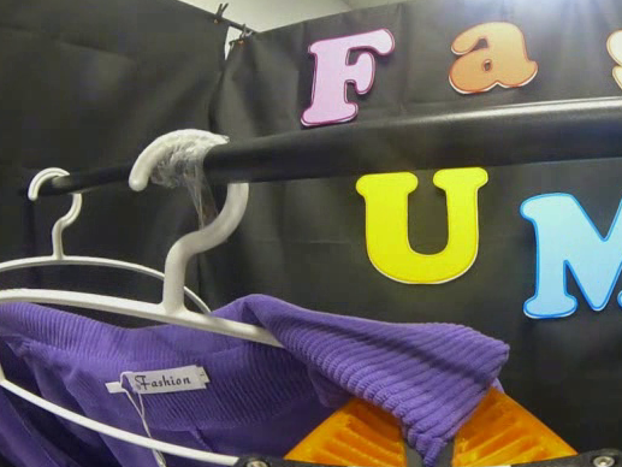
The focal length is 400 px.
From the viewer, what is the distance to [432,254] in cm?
91.3

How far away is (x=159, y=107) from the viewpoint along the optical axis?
47.09 inches

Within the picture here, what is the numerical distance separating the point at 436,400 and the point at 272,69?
137.1cm

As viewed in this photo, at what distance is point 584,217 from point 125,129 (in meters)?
1.323

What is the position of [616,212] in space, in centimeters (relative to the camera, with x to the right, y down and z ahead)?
(67.9, -3.5, 67.0)

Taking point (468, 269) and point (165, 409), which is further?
point (468, 269)

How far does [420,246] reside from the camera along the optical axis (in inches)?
36.70

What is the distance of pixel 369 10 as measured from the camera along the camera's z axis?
1.121 meters

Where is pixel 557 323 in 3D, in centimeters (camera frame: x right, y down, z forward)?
(52.4, 24.7, 70.9)

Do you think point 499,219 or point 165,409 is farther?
point 499,219

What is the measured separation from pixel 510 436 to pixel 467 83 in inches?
41.78

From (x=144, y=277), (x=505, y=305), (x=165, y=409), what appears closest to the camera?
(x=165, y=409)

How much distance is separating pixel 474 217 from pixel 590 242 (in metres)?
0.290

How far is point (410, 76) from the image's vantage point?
1.012 m

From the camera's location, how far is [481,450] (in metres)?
0.082

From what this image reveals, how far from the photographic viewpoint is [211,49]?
1361 millimetres

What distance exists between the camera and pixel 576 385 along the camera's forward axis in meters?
0.653
